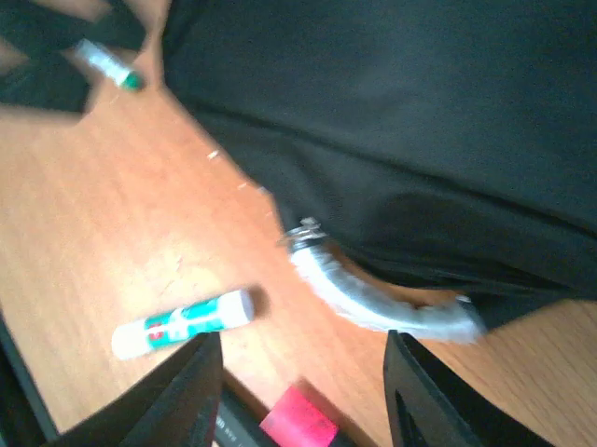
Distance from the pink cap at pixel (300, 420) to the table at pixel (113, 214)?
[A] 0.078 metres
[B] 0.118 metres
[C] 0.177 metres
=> C
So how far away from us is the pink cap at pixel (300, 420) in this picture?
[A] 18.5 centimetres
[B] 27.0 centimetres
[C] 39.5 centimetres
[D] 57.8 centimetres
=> A
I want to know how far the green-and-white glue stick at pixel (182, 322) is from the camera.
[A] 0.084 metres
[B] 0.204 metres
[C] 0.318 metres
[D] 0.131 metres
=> B
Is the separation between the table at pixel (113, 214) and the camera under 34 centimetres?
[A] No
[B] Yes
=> B
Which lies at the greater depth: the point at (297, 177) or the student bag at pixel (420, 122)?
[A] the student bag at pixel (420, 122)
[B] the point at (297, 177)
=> B
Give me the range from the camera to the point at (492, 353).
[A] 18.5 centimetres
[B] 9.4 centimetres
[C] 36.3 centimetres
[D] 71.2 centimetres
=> A
